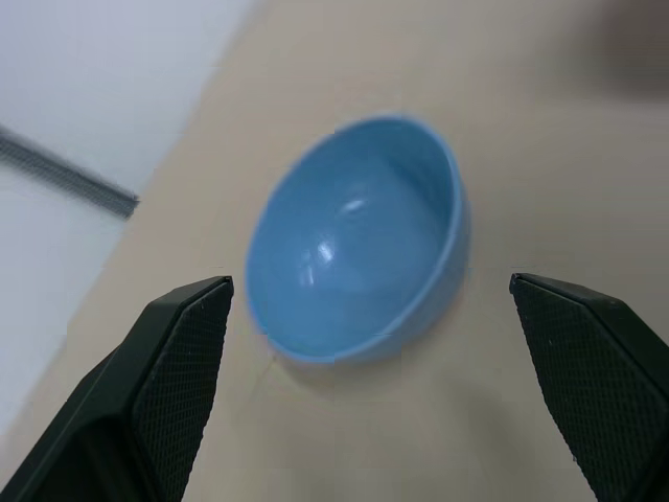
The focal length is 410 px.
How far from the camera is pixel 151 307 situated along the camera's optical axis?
76mm

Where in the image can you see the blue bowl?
[355, 241]

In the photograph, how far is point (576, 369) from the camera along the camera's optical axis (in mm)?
77

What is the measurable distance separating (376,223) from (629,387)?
7.73 inches

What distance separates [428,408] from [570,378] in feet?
0.414

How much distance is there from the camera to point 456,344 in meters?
0.198

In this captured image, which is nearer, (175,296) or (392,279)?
(175,296)

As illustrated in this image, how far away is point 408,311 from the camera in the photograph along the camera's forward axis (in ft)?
0.620

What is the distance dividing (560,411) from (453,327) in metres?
0.120

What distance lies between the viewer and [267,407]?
0.886 ft

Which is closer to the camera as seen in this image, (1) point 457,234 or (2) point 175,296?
(2) point 175,296

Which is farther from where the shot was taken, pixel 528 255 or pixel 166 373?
pixel 528 255

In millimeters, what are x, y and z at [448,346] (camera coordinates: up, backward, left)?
(-46, -200, -56)

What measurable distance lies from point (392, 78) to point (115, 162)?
53.8 centimetres

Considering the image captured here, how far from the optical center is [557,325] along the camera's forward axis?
8.4cm

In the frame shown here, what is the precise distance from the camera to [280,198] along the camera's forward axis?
10.65 inches

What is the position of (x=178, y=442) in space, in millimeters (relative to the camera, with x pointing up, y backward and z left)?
(-33, -70, 27)

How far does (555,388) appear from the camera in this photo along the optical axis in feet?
0.280
